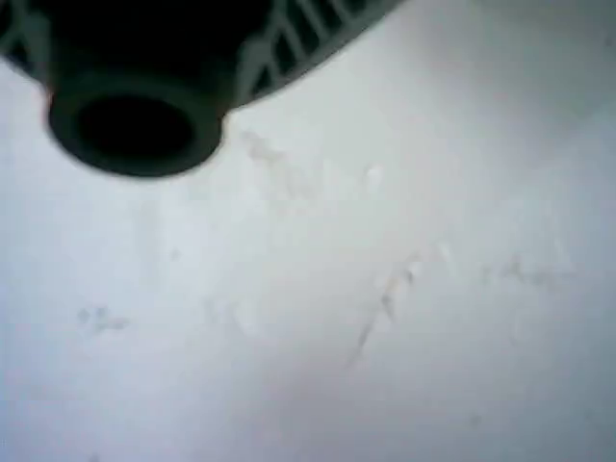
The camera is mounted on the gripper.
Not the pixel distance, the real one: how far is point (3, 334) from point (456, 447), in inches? roughly 9.8 in
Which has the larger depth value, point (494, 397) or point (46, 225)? point (494, 397)
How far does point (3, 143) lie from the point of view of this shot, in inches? roughly 7.8 in
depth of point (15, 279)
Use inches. roughly 8.2 in
